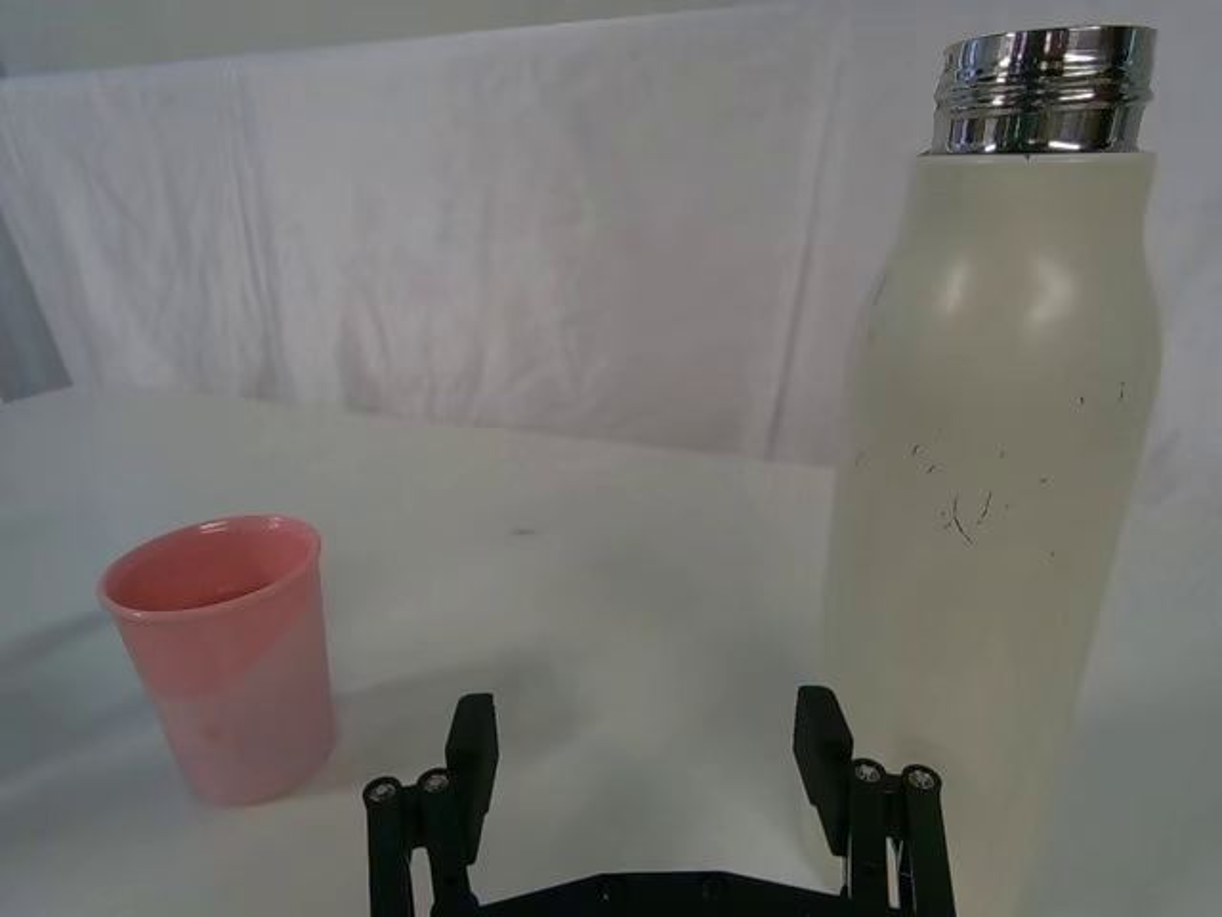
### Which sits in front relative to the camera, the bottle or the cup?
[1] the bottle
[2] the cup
1

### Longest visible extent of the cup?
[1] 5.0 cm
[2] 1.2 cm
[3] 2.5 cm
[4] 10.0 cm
4

